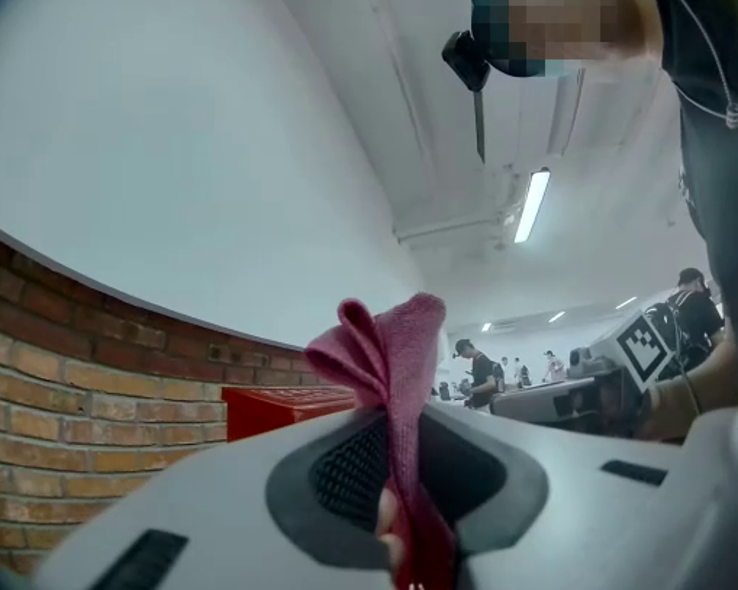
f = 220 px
Q: What's the length of the vector from the surface at [248, 325] to the surface at [374, 302]? Use m. No need to be exact. Number only.
A: 1.01
Q: The surface at [390, 251] is how far from the surface at [534, 135]? Use m. No need to be exact. Number only.
A: 1.59
Q: distance from camera to the surface at [299, 315]? Use m. No need to be exact. Number only.
A: 0.80
Q: how much further back is the surface at [374, 302] compared to the surface at [355, 277]
Use m. No need to be exact. Number only.
A: 0.23
Q: which of the surface at [390, 251] and the surface at [534, 135] does the camera see from farther away
A: surface at [390, 251]
Q: depth from camera for the surface at [322, 190]
Use m. No need to be exact. Number only.
A: 1.06
